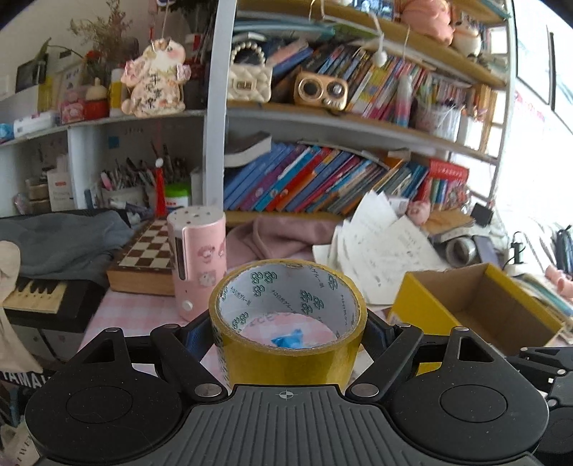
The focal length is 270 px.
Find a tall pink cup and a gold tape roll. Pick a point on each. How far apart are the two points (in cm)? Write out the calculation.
Tall pink cup: pixel (196, 228), depth ≈ 32.0 cm
Gold tape roll: pixel (299, 287), depth ≈ 16.2 cm
Difference in the image plane ≈ 13.1 cm
Depth difference = 32.0 - 16.2 = 15.8 cm
Total distance = √(difference in the image plane² + depth difference²) = √(13.1² + 15.8²) = 20.5 cm
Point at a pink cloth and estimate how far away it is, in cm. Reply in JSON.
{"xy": [267, 237], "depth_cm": 60.9}
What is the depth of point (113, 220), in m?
0.497
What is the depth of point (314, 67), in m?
0.567
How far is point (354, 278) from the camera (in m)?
0.521
